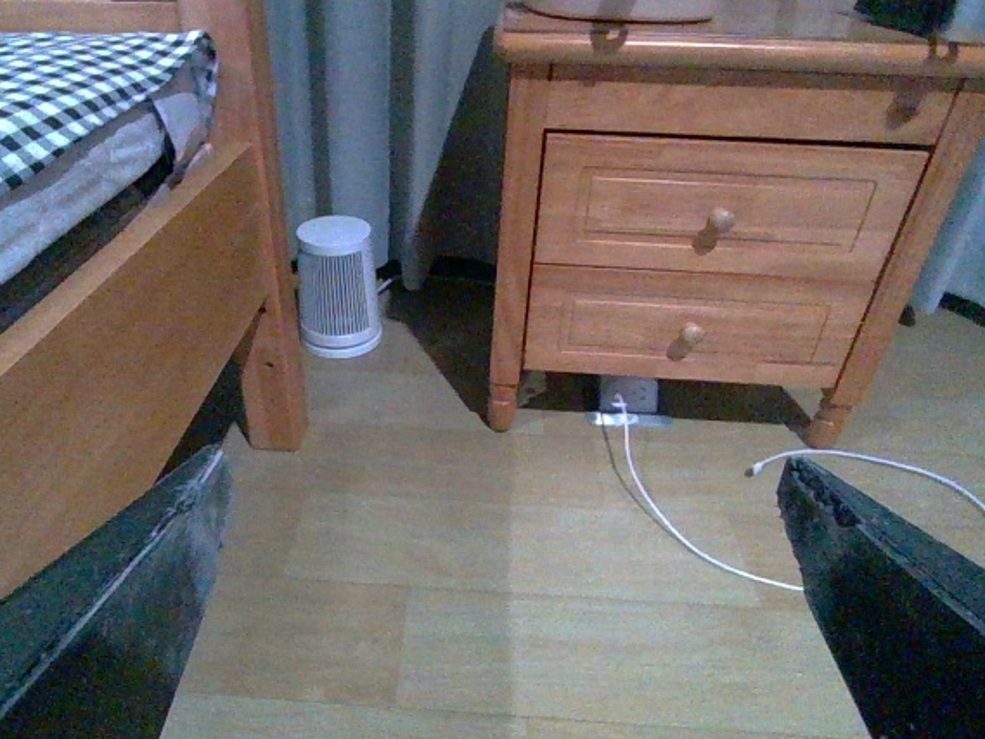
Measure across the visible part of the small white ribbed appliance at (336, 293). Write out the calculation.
Real size ≈ 20.5 cm
Opposite edges: (328, 217), (344, 357)
Size in the image = √((344 - 328)² + (357 - 217)²) = 141 px
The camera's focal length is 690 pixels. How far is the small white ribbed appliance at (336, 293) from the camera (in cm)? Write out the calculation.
Depth = focal length · real size / size in the image = 690 · 20.5 / 141 = 100.3 cm
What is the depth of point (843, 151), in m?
0.680
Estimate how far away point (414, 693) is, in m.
0.615
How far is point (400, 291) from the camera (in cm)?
123.1
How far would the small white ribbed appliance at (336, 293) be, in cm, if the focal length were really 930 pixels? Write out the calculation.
Depth = focal length · real size / size in the image = 930 · 20.5 / 141 = 135.2 cm
